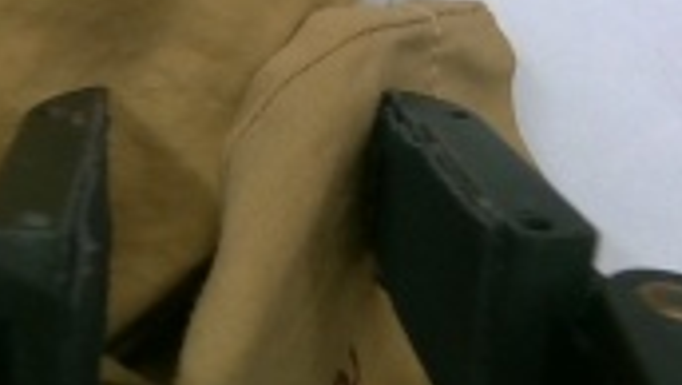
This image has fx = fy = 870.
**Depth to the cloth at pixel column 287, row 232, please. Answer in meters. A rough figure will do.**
Around 0.09m

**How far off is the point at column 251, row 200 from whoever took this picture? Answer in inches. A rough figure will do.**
Around 3in

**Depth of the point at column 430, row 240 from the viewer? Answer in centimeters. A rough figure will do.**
Around 9cm

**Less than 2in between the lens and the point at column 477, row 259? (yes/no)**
No

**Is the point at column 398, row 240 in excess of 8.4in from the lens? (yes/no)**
No

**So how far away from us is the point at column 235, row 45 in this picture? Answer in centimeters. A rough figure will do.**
Around 10cm

